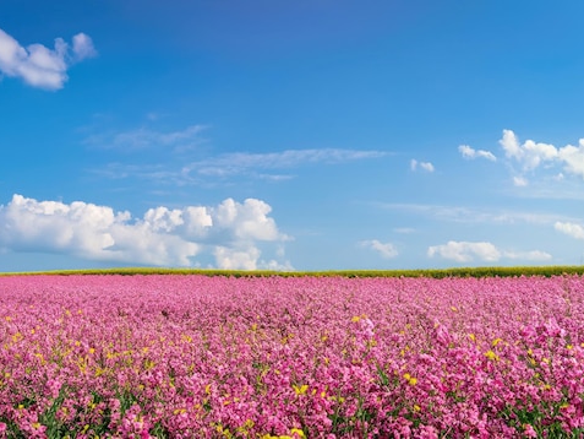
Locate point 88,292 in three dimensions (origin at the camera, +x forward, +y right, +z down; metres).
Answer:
(16.38, -5.72, 2.05)

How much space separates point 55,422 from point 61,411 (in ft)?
0.84

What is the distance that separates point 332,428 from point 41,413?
252 cm

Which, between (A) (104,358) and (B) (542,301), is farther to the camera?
(B) (542,301)

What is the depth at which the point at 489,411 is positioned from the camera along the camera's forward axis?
4763mm

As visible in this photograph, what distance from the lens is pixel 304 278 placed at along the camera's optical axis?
66.4ft

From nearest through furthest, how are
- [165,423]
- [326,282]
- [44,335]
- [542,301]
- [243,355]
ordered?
1. [165,423]
2. [243,355]
3. [44,335]
4. [542,301]
5. [326,282]

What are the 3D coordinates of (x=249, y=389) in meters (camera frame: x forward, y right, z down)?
(4.65, -0.34, 1.34)

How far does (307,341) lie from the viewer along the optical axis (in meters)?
7.09

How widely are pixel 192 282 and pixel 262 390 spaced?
16.7m

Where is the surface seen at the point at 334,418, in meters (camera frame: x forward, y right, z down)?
(4.66, 0.34, 1.57)

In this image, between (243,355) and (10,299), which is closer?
(243,355)

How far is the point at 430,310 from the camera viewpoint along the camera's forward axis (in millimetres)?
9745

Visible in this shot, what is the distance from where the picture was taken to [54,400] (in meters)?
5.35

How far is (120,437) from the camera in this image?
4022 mm

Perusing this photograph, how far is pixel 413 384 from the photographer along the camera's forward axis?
14.9 ft

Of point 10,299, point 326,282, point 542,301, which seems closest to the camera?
point 542,301

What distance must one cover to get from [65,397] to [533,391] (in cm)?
398

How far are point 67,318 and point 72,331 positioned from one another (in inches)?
83.4

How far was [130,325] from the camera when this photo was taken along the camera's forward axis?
31.8 ft

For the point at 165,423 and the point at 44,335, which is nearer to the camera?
the point at 165,423

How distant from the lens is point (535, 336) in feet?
18.6

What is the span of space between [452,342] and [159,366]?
2.73 m
